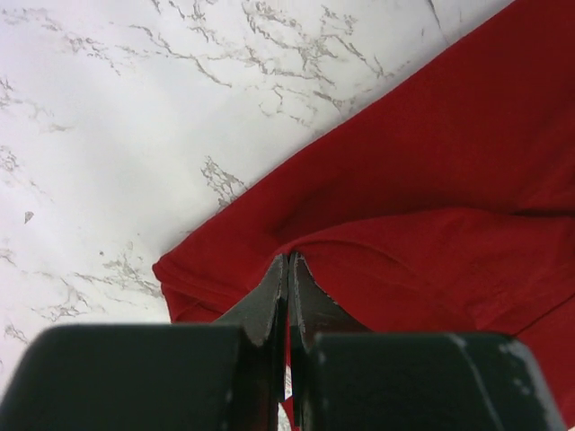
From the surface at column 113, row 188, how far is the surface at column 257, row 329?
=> Roughly 20.7 centimeters
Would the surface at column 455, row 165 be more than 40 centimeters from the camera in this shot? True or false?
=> False
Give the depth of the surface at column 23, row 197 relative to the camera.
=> Roughly 25.5 centimeters
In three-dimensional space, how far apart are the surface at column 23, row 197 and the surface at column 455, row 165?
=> Roughly 29.3 centimeters
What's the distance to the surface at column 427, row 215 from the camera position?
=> Roughly 19.9 centimeters
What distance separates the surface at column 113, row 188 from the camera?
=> Roughly 24.0 centimeters
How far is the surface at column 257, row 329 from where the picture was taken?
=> Roughly 7.4 centimeters
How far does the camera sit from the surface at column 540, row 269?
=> Roughly 19.4 centimeters
